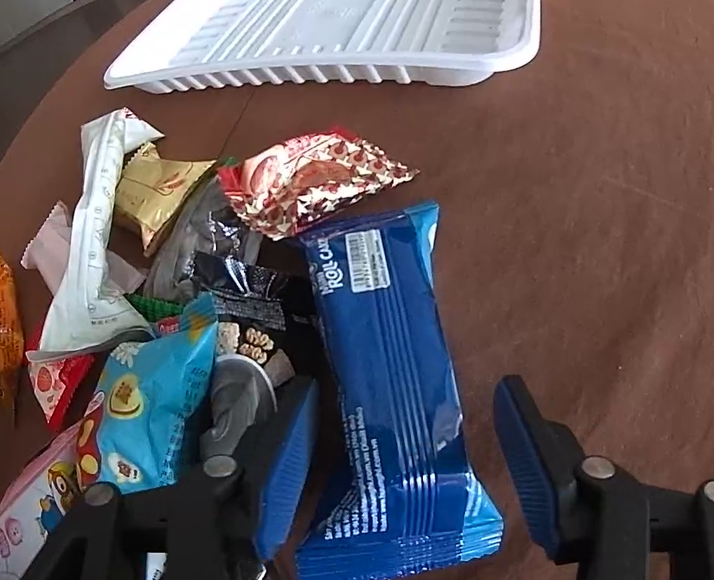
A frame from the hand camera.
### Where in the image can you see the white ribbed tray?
x=348, y=1

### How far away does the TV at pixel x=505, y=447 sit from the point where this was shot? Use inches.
I don't see the TV anywhere in the frame.

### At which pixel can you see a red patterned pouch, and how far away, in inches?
x=313, y=183, 6.1 in

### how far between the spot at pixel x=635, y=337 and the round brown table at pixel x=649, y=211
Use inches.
2.3 in

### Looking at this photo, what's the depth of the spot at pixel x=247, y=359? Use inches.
4.8 in

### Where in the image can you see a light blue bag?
x=151, y=407

